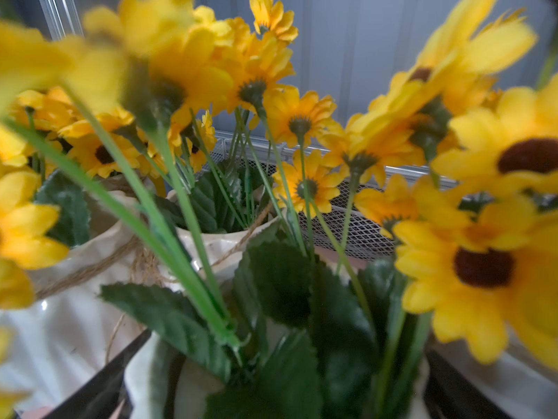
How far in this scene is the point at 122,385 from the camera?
70mm

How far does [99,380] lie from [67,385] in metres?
0.083

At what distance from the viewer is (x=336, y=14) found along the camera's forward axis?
0.899 ft

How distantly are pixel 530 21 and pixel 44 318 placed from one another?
41.0 centimetres

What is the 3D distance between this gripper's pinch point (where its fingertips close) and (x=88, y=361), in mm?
104

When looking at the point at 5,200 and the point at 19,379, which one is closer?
the point at 5,200

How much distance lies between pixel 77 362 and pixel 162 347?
86mm

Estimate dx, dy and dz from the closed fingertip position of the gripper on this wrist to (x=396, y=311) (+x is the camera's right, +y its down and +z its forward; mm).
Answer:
(32, -21, -27)

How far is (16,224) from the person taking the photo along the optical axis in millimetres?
66

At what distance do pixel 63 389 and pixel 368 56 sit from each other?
36.6 cm

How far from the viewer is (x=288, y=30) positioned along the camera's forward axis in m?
0.142

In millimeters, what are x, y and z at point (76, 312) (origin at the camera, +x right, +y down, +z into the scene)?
(-95, 45, 112)

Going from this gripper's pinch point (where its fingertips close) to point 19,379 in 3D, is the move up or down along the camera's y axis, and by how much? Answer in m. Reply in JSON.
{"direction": "down", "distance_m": 0.025}

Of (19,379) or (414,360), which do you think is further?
(19,379)

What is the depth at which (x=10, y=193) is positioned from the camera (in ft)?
0.215

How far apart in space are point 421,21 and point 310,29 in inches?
4.93

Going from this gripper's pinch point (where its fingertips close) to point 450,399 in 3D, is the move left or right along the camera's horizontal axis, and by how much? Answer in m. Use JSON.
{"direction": "right", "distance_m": 0.044}

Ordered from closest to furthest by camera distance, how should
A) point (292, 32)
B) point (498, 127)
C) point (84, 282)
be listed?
1. point (498, 127)
2. point (84, 282)
3. point (292, 32)

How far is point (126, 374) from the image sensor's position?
65mm

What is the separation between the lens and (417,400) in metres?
0.061

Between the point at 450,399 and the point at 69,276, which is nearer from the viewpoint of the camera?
the point at 450,399

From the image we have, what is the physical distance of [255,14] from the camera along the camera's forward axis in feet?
0.465

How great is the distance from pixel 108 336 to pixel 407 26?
0.356 meters

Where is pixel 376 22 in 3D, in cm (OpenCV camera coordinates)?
(11.0, -19.5, 25.7)

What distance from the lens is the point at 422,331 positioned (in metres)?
0.064

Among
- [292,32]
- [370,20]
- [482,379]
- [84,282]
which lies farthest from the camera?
[370,20]

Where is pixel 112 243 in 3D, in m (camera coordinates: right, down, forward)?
(-0.083, 0.016, 0.119)
